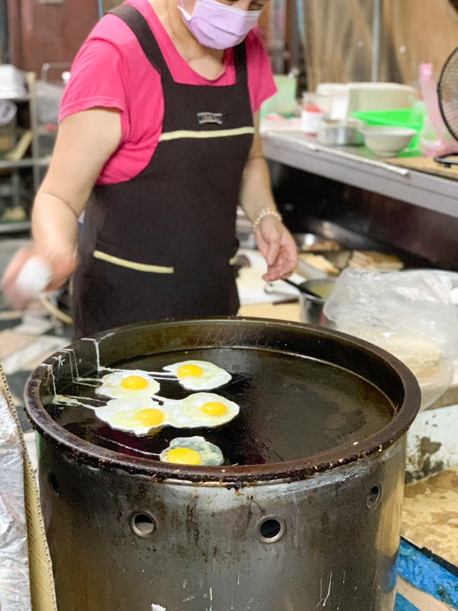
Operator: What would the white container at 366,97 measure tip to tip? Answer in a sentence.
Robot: It measures roughly 0.29m.
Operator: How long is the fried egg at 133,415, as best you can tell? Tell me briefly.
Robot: Roughly 0.13m.
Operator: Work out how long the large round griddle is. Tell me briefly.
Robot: Approximately 0.70m.
